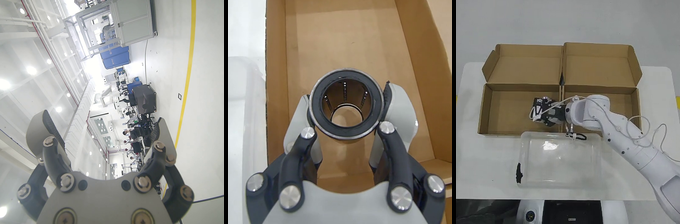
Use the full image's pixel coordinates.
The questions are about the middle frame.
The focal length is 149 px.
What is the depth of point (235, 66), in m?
0.132
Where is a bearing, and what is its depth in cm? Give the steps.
Location: (348, 132)
Edge pixels: (346, 68), (346, 140)
Apparent span = 140 - 68 = 72 px
Physical span ≈ 5.2 cm
Distance from the camera = focal length × physical span / apparent span = 149 × 5.2 / 72 = 10.8 cm
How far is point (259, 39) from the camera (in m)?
0.242
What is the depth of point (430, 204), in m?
0.061
